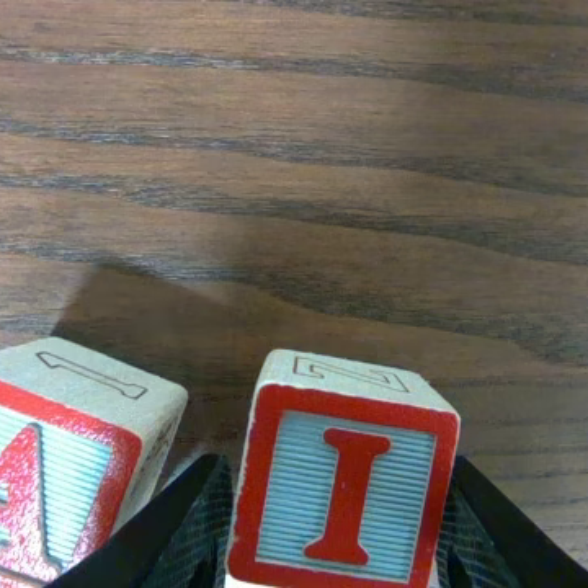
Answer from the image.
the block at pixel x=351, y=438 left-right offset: right by 0.4 cm
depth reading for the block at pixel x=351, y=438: 7.7 cm
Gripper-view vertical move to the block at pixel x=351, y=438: up
